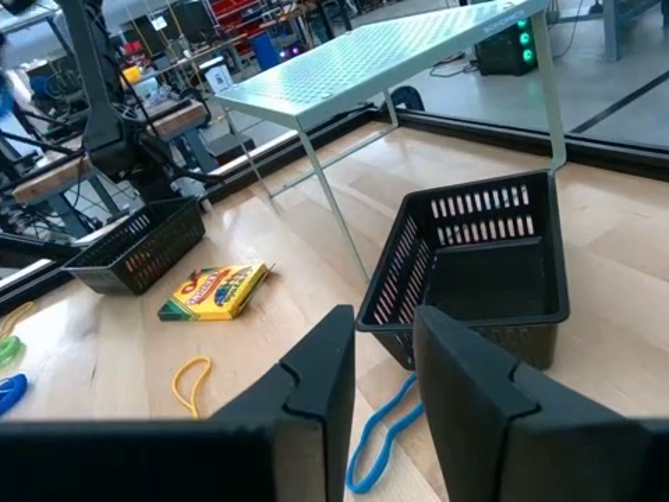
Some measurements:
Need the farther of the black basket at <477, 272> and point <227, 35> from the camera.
point <227, 35>
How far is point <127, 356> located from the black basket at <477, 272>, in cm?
33.0 cm
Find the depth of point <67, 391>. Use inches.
16.6 in
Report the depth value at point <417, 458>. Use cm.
23.7 cm
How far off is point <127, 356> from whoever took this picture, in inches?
17.1 in
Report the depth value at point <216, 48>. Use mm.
3635 mm
